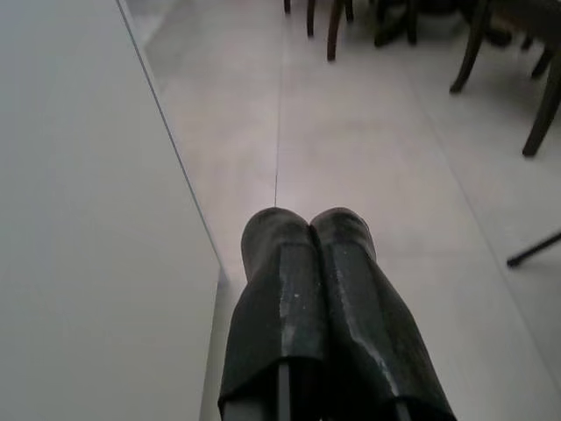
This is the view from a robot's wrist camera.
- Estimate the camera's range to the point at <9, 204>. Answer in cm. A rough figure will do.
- 26 centimeters
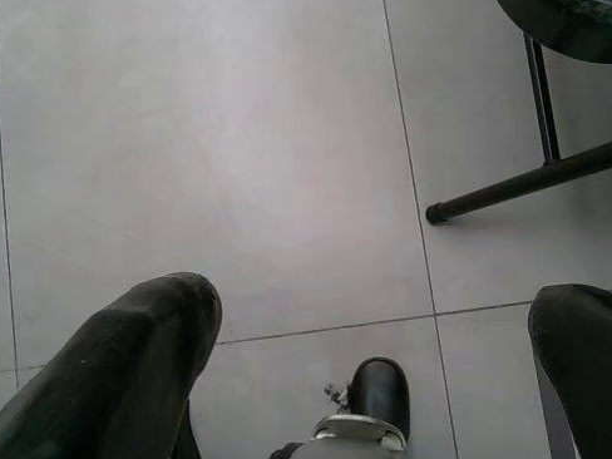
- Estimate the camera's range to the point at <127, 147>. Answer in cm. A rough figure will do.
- 70 centimeters
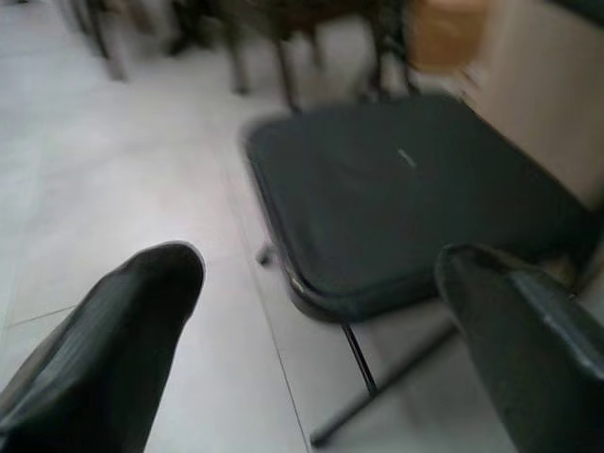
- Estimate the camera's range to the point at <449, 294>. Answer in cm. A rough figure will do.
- 9 centimeters
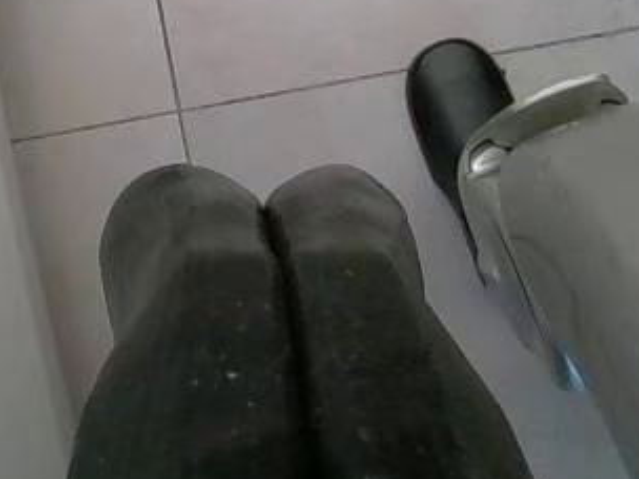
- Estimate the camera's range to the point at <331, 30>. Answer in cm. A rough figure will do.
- 63 centimeters
